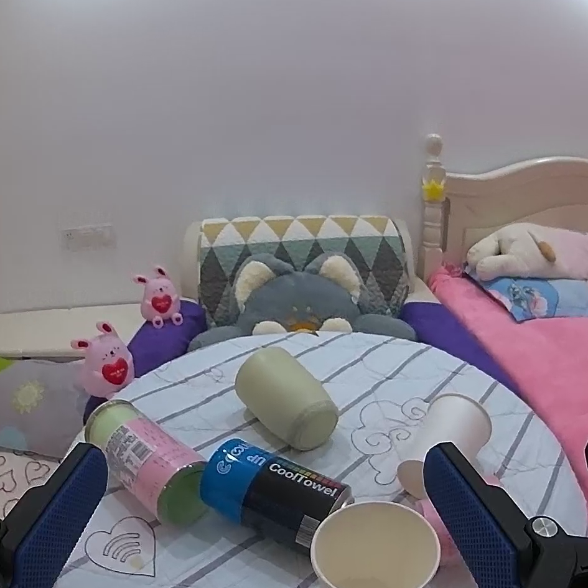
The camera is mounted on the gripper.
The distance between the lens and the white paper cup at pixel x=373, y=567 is 22.4 centimetres.
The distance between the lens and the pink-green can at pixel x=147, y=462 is 28.6 centimetres.
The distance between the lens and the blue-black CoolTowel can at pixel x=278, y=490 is 26.2 centimetres.
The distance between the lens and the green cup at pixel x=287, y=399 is 37.1 centimetres.
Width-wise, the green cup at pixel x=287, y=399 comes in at 7.2 centimetres.
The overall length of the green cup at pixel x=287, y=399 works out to 12.0 centimetres.
